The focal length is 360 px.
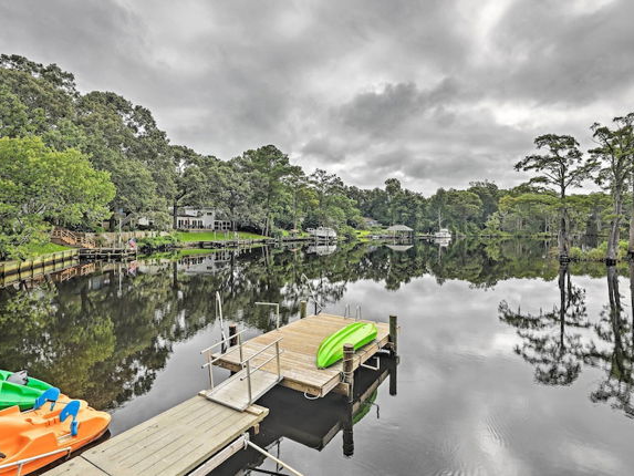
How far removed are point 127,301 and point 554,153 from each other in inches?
1417

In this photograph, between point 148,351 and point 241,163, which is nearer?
point 148,351

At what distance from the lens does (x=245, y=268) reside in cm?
3142

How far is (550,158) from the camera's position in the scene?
107 feet

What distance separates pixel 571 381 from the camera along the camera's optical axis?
9783 mm

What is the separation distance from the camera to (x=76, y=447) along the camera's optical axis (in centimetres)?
594

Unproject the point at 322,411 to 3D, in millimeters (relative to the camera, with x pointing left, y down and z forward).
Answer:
(-109, 3882, 7991)

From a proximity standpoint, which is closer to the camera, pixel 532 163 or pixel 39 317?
pixel 39 317

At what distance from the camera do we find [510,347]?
12.6 meters

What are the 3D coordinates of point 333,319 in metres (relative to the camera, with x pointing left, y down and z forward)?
(-0.55, 2.80, 12.29)

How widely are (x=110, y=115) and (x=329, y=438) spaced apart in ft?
196

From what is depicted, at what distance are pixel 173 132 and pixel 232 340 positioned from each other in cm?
7169

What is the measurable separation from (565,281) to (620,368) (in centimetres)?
1672

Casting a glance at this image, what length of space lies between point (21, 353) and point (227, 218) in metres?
52.8

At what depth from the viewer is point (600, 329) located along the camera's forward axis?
14191 mm

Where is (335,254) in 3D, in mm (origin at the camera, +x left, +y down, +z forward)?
(-2451, 2180, 48279)

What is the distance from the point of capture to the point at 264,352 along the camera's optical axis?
9239 millimetres

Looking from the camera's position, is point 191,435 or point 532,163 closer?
point 191,435

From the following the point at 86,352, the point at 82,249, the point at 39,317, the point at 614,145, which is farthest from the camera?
the point at 82,249

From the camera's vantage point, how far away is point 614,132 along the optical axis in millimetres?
30824

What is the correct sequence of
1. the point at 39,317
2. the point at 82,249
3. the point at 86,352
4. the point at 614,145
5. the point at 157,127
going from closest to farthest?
the point at 86,352, the point at 39,317, the point at 614,145, the point at 82,249, the point at 157,127

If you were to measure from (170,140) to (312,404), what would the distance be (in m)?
71.2

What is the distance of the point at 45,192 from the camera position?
991 inches
